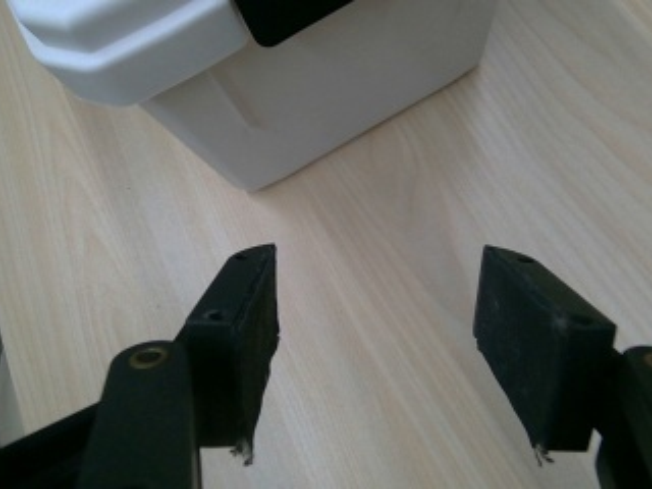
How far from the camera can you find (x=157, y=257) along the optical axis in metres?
0.253

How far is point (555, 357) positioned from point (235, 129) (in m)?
0.152

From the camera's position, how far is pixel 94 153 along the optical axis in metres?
0.278

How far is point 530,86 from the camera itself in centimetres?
23.9

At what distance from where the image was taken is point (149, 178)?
267 millimetres

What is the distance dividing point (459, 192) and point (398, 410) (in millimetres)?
115

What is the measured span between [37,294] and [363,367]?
0.640ft

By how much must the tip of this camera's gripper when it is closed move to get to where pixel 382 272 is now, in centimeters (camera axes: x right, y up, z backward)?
(1.8, -0.8, -11.7)

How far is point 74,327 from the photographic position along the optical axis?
25.2cm

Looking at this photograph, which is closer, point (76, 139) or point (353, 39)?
point (353, 39)

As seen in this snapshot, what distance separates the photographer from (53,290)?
260mm

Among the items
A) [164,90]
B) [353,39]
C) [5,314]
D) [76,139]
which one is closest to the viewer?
[164,90]

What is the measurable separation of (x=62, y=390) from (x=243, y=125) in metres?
0.180

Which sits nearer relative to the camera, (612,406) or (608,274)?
(612,406)

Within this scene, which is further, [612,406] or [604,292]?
[604,292]

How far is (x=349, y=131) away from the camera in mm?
236

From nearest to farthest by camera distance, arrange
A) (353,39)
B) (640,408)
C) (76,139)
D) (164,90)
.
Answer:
(640,408), (164,90), (353,39), (76,139)

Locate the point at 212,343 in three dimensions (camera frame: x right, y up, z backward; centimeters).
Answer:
(-1.8, -1.6, -7.1)

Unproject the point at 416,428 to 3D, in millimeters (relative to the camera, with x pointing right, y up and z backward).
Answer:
(43, -87, -208)

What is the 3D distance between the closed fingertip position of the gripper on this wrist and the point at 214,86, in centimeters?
9.0

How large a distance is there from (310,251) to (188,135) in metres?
0.090

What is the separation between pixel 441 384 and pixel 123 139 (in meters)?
0.234

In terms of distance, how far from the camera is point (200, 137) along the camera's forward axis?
0.181 meters

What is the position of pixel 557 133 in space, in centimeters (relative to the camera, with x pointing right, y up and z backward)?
(12.2, 5.9, -23.1)

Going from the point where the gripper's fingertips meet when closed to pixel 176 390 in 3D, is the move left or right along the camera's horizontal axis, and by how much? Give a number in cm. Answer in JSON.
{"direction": "left", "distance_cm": 3.1}

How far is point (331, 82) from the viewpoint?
0.187 m

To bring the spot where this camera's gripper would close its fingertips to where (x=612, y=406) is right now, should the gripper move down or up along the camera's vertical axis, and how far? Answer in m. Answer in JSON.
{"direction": "down", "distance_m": 0.019}
